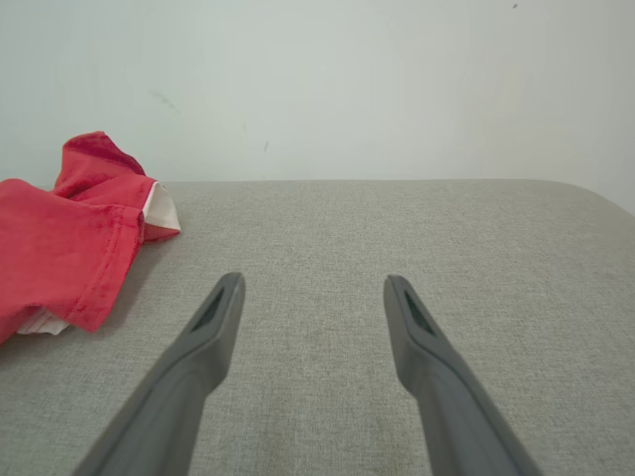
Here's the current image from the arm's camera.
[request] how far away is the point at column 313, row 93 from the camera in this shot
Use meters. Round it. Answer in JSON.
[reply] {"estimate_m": 0.55}
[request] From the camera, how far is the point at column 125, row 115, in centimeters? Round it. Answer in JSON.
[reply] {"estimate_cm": 58}
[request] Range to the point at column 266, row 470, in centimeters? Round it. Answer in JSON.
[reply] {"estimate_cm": 16}
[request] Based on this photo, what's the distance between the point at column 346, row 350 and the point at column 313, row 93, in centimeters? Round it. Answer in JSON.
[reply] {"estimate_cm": 45}
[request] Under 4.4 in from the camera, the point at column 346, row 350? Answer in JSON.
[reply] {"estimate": false}
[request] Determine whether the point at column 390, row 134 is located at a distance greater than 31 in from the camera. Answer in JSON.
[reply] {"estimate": false}
